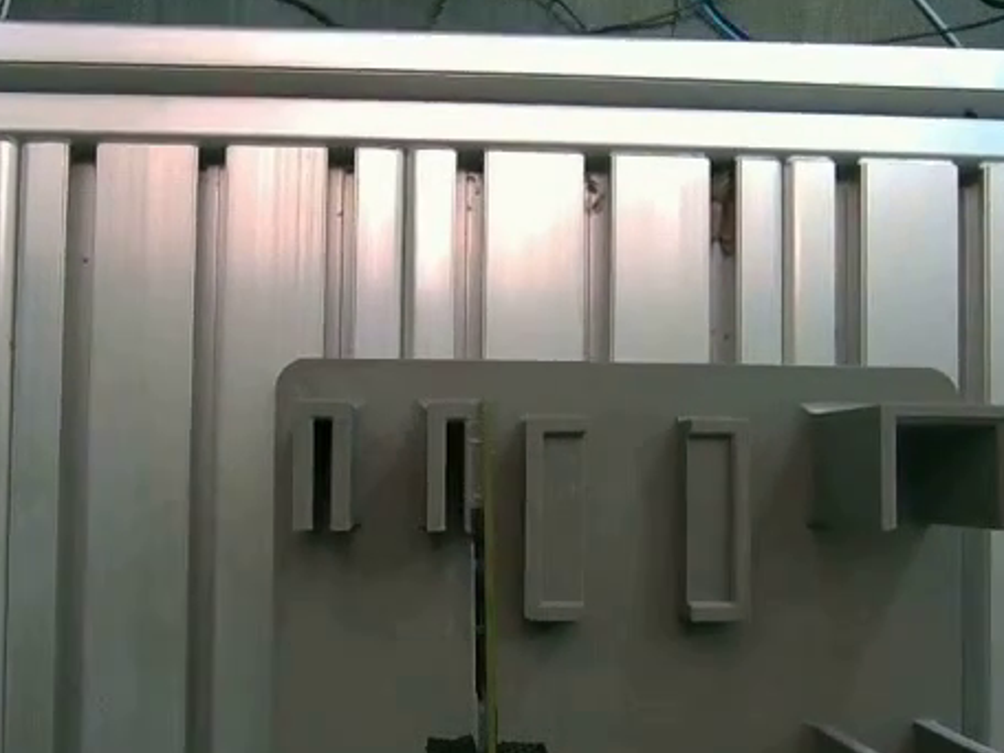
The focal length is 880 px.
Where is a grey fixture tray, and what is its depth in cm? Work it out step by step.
Location: (727, 573)
Endpoints: (275, 619), (960, 631)
Size in pixels = sqrt((960 - 275)**2 + (631 - 619)**2) = 685 px
Real size ~ 20.5 cm
Depth = focal length * real size / size in pixels = 880 * 20.5 / 685 = 26.3 cm
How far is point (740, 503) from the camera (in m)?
0.248
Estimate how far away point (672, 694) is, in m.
0.257
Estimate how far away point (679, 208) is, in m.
0.270
